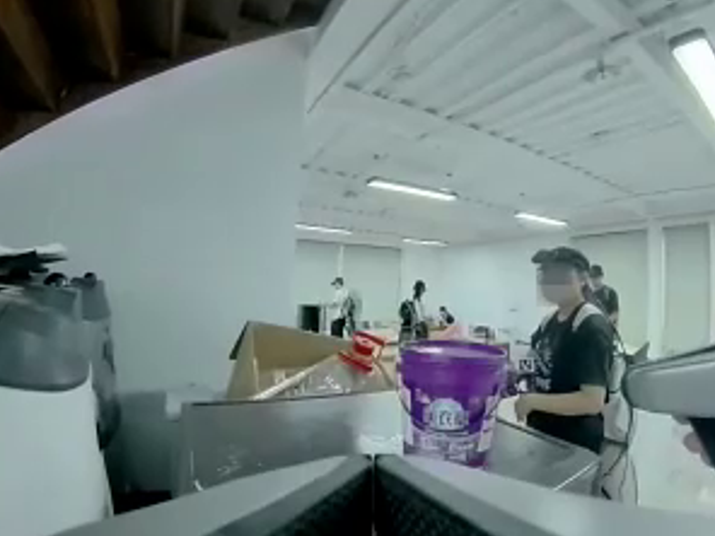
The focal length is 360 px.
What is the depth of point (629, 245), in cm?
503.7
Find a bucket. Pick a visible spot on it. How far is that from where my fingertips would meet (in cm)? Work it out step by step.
Where the fingertips would meet: pixel (393, 450), depth ~ 11.0 cm
Bucket: pixel (450, 385), depth ~ 47.1 cm
Forward = object depth - fingertip depth = 47.1 - 11.0 = 36.1 cm
Right of the fingertips ~ 10.1 cm
Down from the fingertips ~ 8.4 cm
Distance = sqrt(forward**2 + right**2 + down**2) = sqrt(36.1**2 + 10.1**2 + 8.4**2) = 38.4 cm
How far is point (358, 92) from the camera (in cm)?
259.6
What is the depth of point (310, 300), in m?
5.03
